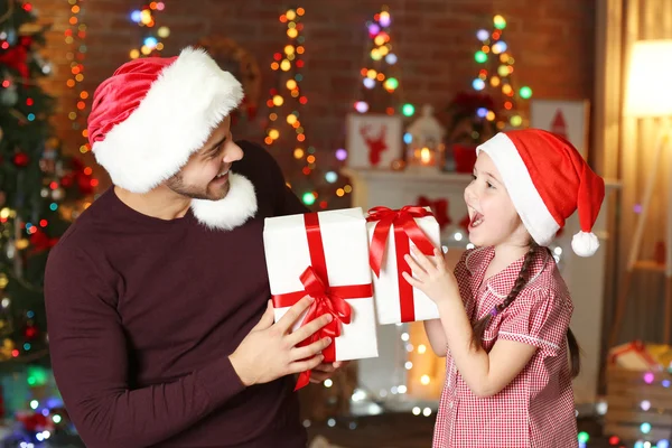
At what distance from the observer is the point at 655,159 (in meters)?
4.59

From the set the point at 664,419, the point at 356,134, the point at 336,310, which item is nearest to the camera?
the point at 336,310

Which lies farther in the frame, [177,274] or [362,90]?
[362,90]

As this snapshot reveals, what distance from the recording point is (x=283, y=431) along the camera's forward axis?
1.93 meters

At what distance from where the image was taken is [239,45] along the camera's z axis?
4.96 m

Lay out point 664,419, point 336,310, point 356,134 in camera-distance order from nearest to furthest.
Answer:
1. point 336,310
2. point 664,419
3. point 356,134

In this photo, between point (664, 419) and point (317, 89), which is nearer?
point (664, 419)

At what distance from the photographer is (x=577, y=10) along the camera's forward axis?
16.8 feet

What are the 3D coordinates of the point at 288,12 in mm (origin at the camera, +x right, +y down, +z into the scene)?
(-264, -1173, 4934)

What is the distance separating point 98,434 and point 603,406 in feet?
10.2

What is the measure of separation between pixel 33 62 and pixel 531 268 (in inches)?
113

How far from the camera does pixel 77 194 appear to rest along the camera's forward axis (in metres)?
4.09

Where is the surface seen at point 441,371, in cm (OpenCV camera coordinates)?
(53, 74, 443)

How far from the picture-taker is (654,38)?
4.81 metres

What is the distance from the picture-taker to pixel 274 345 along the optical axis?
5.48ft

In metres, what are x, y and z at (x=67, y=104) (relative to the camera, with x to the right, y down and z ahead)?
(-1.50, -0.67, 4.97)

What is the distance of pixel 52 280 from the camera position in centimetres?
175

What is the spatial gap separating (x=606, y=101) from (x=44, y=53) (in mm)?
3141

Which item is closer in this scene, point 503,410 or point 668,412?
point 503,410

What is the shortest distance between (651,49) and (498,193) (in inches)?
121

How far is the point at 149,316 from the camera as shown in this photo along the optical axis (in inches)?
71.5

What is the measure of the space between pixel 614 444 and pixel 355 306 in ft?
8.52

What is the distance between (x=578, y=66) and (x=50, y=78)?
9.90ft
